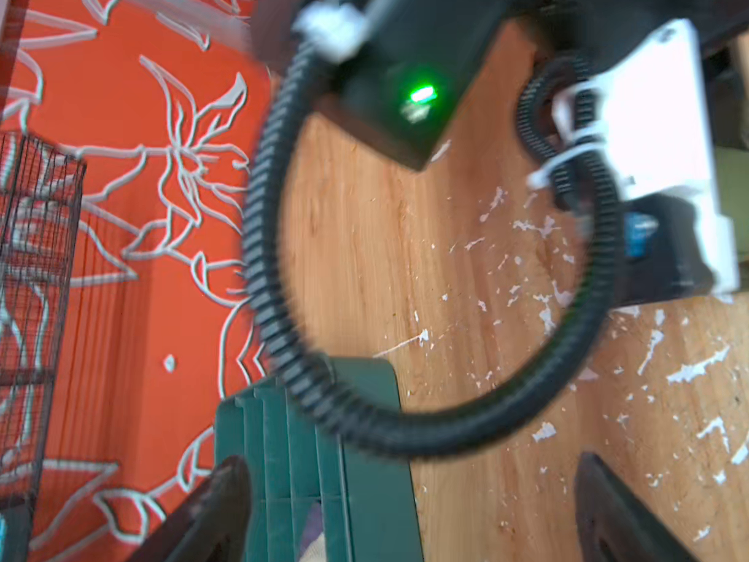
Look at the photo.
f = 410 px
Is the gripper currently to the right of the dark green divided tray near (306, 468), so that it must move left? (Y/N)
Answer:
Y
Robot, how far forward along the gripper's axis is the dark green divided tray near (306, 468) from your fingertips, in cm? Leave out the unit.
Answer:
22.7
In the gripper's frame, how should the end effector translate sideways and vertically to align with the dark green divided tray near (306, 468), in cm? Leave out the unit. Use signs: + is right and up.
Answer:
(-10.2, -30.8)
